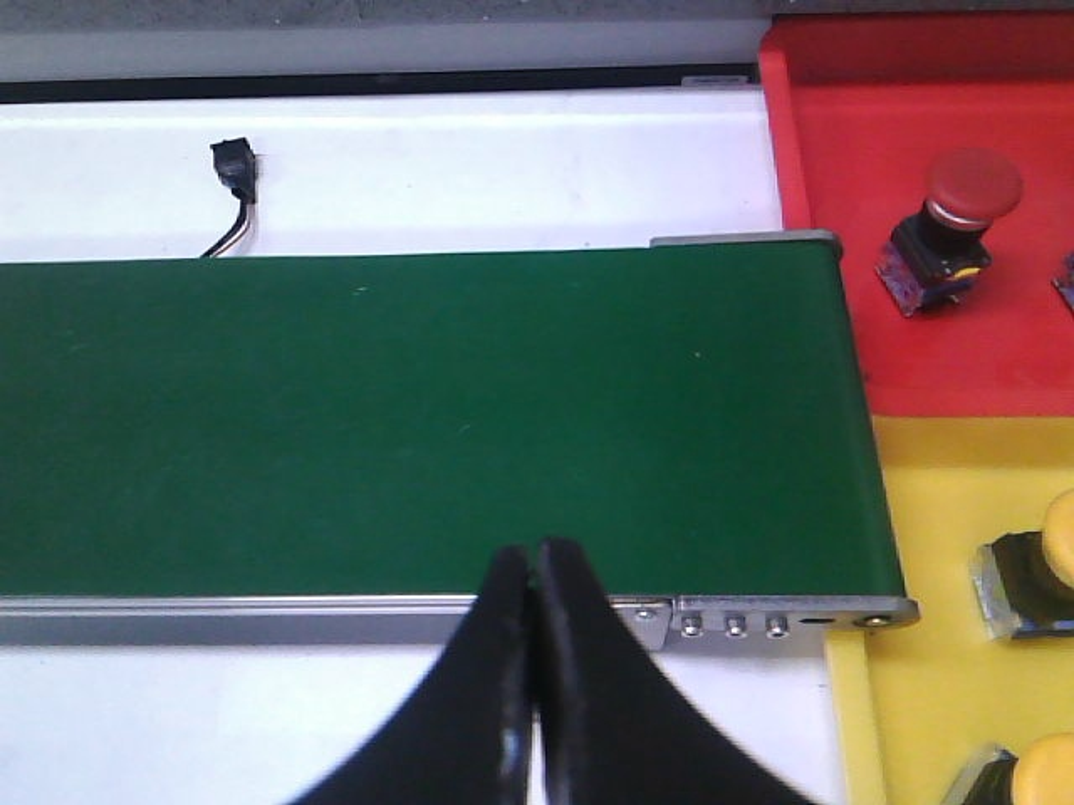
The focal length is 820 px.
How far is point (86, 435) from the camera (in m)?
0.32
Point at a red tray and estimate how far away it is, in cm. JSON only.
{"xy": [878, 93], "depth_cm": 47.3}
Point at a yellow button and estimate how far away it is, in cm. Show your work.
Pixel: (1061, 512)
Opposite edges: (1058, 497), (1058, 576)
Size in pixels = 576 - 497 = 79 px
Actual size ≈ 2.6 cm
Distance from the camera = focal length · actual size / size in pixels = 820 · 2.6 / 79 = 27.0 cm
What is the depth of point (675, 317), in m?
0.33
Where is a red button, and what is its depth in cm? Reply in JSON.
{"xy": [975, 183], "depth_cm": 34.1}
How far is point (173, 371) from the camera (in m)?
0.34
